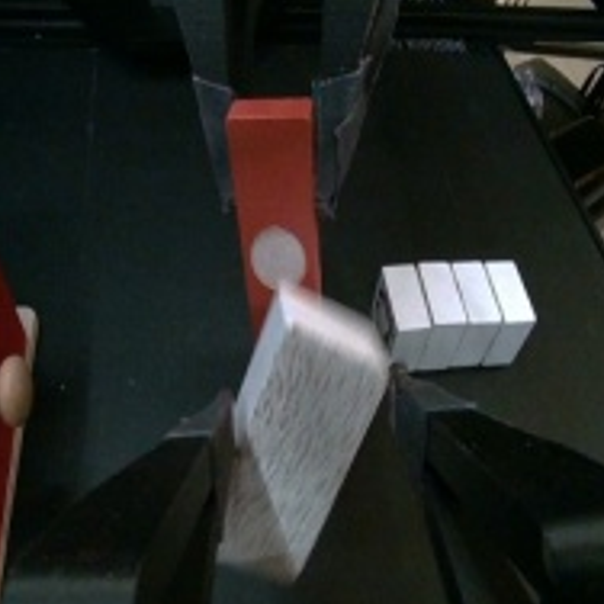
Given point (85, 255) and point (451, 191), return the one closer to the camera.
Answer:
point (85, 255)
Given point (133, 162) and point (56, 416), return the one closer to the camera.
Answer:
point (56, 416)
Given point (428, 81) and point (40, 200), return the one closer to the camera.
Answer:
point (40, 200)
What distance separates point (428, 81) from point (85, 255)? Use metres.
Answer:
0.343
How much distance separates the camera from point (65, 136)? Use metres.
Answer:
0.409
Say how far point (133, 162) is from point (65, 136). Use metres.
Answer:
0.059
